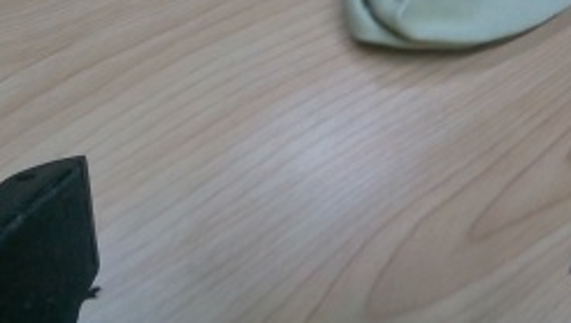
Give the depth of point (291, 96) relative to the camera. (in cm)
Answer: Point (291, 96) sits about 16.9 cm away.
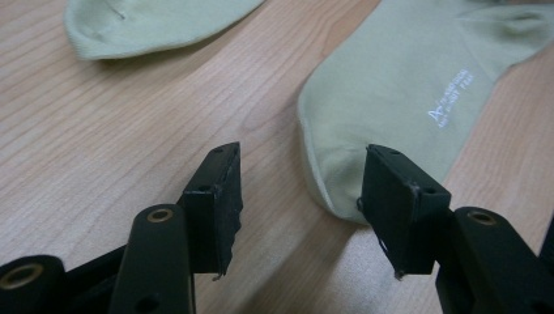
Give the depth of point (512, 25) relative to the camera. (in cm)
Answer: Point (512, 25) sits about 16.1 cm away.
